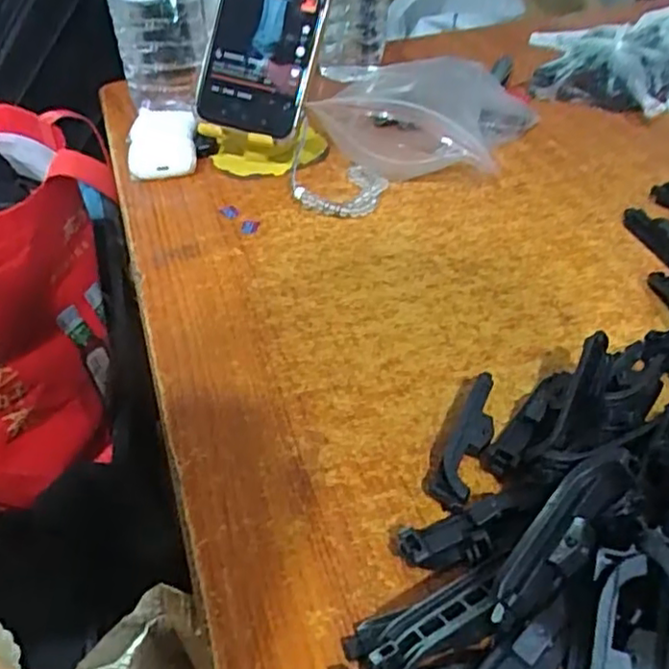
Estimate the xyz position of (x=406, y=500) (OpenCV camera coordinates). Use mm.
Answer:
(31, 72, 285)

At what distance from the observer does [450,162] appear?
1.615 ft

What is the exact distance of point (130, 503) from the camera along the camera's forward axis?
2.034 feet

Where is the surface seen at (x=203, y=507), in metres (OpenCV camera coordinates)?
(-0.057, 0.075, 0.285)

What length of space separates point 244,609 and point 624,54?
1.860 feet

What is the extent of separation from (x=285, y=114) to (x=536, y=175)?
0.627ft

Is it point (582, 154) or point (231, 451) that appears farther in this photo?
point (582, 154)

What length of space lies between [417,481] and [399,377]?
64 millimetres

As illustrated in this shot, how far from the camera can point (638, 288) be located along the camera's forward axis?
1.278ft

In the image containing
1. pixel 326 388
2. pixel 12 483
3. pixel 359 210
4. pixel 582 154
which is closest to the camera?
pixel 326 388

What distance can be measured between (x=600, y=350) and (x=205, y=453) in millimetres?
190

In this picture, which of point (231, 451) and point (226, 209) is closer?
point (231, 451)

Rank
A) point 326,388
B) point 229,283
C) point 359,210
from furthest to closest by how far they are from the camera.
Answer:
point 359,210 > point 229,283 > point 326,388

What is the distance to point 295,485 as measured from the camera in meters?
0.291

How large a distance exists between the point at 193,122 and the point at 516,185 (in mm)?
249

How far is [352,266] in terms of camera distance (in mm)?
414

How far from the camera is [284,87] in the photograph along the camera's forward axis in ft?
1.554

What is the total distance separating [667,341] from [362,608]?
7.89 inches

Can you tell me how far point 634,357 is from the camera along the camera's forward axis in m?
0.329

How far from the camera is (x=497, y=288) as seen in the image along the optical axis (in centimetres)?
39.4

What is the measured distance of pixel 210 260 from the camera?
1.364 ft

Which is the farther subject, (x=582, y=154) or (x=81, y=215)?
(x=81, y=215)

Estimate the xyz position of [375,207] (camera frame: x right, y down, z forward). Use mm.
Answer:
(29, -89, 460)
